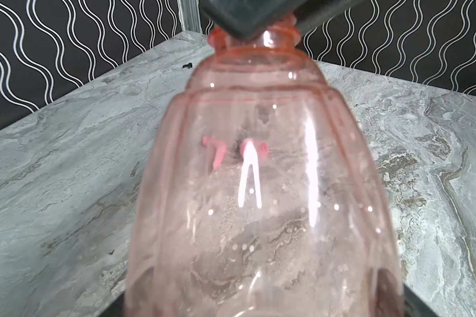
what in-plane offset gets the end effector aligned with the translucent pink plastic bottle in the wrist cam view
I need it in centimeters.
0.7 cm to the right, 3.9 cm up
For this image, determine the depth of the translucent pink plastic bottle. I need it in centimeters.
~6.8 cm
